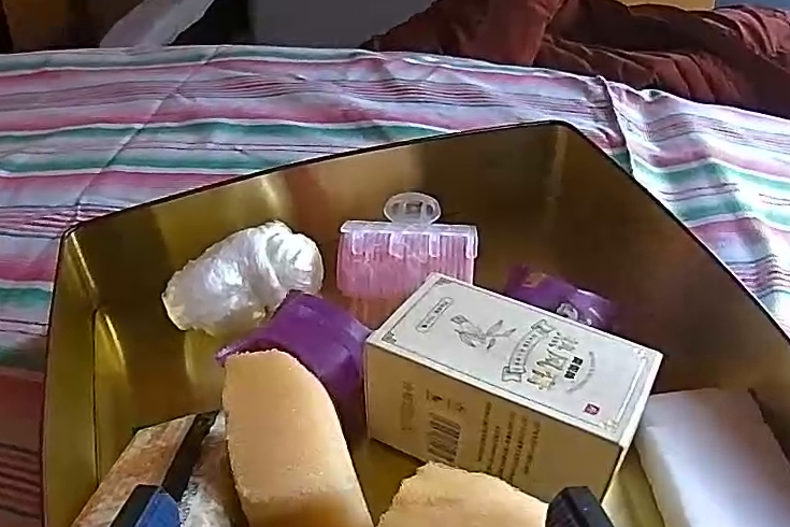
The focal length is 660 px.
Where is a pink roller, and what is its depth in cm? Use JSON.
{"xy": [408, 255], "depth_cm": 29.9}
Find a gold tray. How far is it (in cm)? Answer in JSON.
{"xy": [591, 174], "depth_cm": 32.9}
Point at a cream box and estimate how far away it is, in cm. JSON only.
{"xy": [511, 384], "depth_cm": 21.4}
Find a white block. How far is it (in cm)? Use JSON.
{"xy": [736, 497], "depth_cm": 20.6}
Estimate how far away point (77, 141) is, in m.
0.469
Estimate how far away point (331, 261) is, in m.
0.341
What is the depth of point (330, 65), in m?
0.526
